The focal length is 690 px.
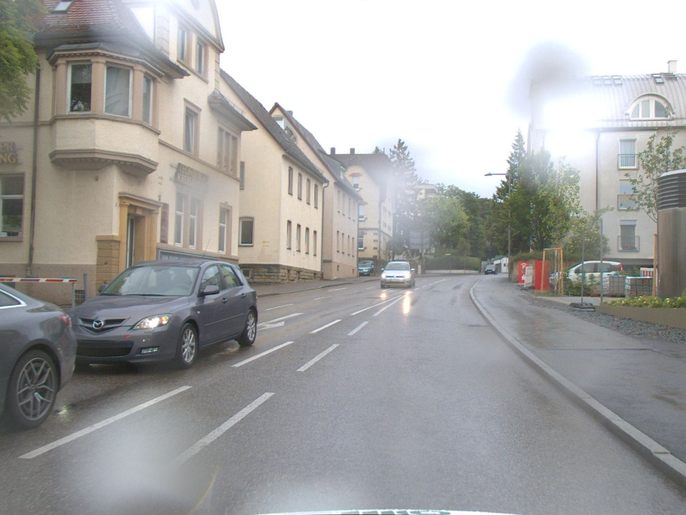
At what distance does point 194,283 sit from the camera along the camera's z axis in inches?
437

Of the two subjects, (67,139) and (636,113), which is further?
(636,113)

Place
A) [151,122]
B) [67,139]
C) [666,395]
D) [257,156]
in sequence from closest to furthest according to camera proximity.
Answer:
[666,395] → [67,139] → [151,122] → [257,156]

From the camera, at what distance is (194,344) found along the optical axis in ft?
31.7

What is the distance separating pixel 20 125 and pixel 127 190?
3972mm

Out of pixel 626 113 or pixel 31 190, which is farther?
pixel 626 113

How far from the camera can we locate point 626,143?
49.1 m

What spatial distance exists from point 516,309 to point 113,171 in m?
13.1

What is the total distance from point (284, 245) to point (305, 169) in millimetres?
6292

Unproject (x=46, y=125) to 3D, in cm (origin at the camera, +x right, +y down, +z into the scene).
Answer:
(-952, -404, 2247)

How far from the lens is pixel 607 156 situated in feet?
161

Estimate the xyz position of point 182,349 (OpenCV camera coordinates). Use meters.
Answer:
(-2.09, 1.15, 9.10)

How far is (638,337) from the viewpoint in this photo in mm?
13026

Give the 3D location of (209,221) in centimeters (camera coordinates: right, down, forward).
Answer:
(-559, -143, 2913)

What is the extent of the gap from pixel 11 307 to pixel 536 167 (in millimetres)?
46124

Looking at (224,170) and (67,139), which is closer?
(67,139)

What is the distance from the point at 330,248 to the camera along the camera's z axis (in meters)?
52.4

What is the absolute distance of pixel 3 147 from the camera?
22.1 metres

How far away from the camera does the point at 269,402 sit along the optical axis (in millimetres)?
7394

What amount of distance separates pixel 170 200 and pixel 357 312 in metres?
9.89

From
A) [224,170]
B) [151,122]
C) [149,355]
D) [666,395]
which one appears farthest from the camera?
[224,170]

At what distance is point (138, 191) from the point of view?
2329cm

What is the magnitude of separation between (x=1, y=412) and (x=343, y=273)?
49.8m
